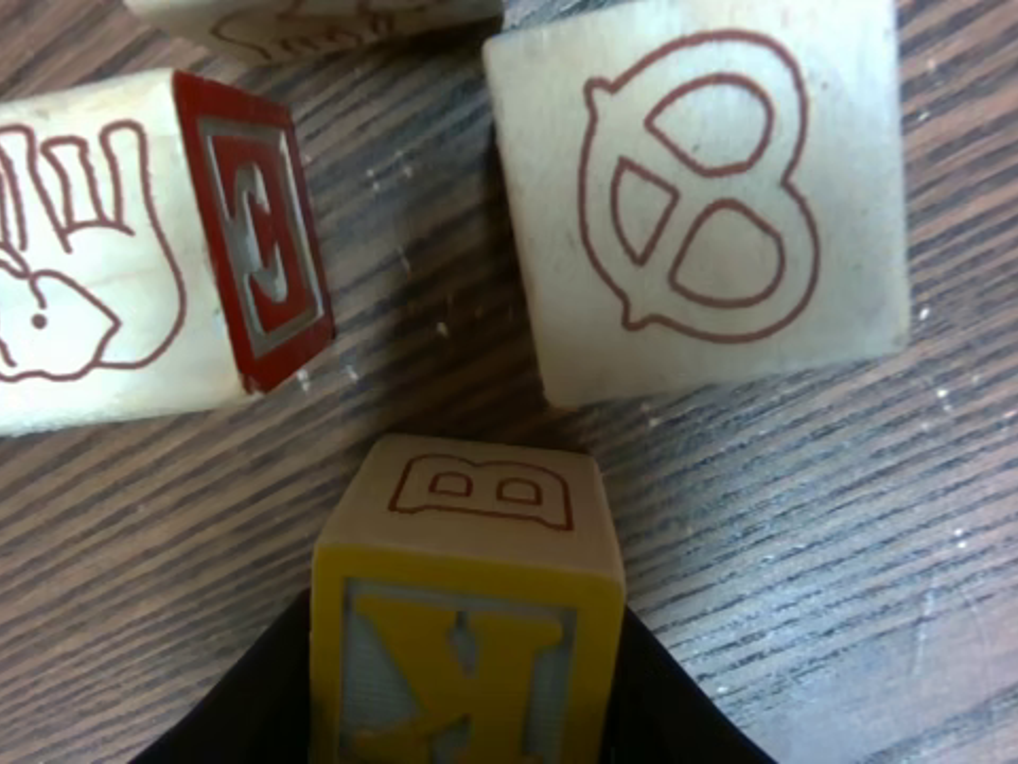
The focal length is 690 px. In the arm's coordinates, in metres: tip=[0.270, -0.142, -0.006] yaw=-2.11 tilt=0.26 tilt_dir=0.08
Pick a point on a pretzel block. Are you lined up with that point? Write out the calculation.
Pretzel block: at (709, 192)
Spot straight below the gripper: (437, 628)
Offset right in the picture ≈ 0.025 m
Offset up in the picture ≈ 0.058 m
Picture right, in the arm's axes = (cos(yaw), sin(yaw)) = (cos(-2.11), sin(-2.11)) = (-0.513, -0.858)
Picture up, in the arm's axes = (-sin(yaw), cos(yaw)) = (0.858, -0.513)
Move = offset right × picture right + offset up × picture up = 0.025 × (-0.513, -0.858) + 0.058 × (0.858, -0.513) = (0.037, -0.051) m
Goal = tip + move = (0.270, -0.142) + (0.037, -0.051) = (0.307, -0.193) m
Length of the move = √(0.037² + (-0.051)²) = 0.063 m
Lined up (within 0.02 m)? 0.063 ≥ 0.02, so no
